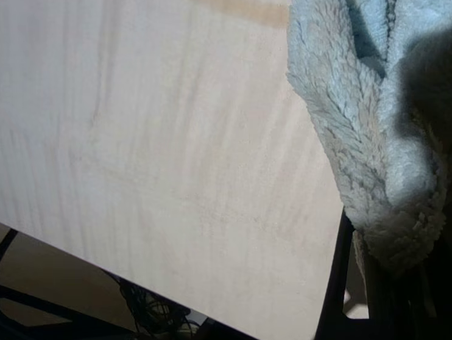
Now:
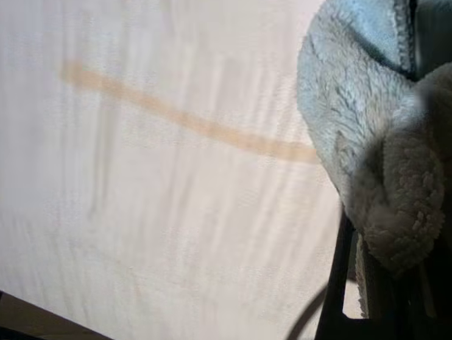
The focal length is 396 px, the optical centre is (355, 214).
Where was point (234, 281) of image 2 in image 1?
[245, 191]
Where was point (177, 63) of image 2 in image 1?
out of view
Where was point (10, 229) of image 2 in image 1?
[7, 146]
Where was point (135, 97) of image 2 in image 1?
out of view
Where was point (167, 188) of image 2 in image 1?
[176, 80]
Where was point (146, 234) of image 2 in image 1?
[151, 139]
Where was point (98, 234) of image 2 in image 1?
[100, 144]
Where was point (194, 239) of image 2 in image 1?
[203, 141]
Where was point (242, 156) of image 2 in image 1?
[259, 31]
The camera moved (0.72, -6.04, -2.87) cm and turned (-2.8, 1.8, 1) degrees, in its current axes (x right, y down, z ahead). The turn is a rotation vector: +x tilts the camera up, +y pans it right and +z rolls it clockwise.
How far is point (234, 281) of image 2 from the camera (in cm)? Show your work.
In image 1: (245, 191)
Lens distortion: small
Without the rotation = (245, 191) rotated by (2.8, -1.8, -1) degrees = (230, 173)
Shift in y = 173 - 281 = -108 px
Pixels from centre = 173 - 214 = -41 px
Depth = (focal length × move down - pixels from centre × move ahead) / shift = (396 × (-6.04) - (-41) × (-2.87)) / (-108) = (-2391.84 - 117.67) / (-108) = -2509.51 / (-108) = 23.2 cm
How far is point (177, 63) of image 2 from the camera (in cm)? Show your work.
In image 1: out of view, so can't triangulate
Depth by eye ≈ 19.0 cm
